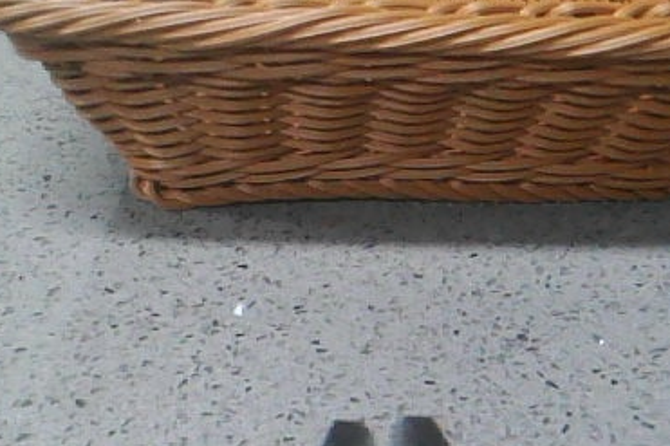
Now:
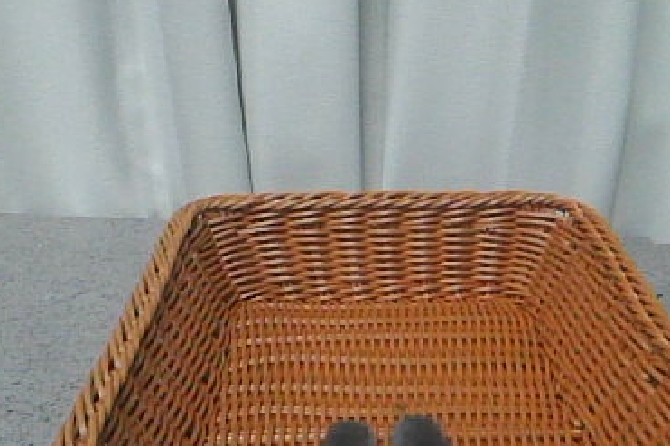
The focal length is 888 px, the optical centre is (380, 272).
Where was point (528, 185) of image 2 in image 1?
out of view
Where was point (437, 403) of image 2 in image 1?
out of view
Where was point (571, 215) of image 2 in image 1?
out of view
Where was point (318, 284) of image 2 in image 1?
out of view
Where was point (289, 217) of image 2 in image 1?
out of view
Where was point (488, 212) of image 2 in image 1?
out of view
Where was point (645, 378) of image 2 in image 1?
out of view
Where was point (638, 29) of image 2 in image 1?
out of view
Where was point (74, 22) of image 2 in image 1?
out of view
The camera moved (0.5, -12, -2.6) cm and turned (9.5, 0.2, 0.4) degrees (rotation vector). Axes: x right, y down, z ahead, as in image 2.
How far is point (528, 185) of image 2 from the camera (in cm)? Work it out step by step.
In image 1: out of view, so can't triangulate
Estimated depth ≈ 64.0 cm
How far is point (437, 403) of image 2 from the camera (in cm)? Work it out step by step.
In image 1: out of view, so can't triangulate
Estimated depth ≈ 42.4 cm
